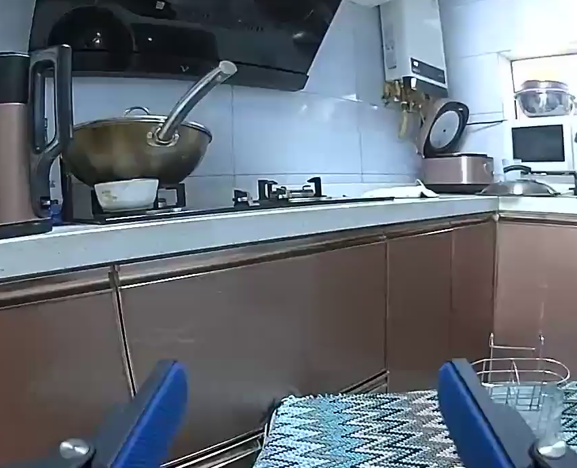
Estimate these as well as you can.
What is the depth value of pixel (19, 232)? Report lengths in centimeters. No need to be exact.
approximately 47cm
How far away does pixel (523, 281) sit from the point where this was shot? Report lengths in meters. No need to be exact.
approximately 1.18m
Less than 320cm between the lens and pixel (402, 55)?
yep
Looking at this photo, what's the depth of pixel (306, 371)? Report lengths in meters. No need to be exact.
approximately 0.75m
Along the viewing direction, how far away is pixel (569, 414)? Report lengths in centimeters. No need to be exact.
approximately 52cm
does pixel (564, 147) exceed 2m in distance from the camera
nope
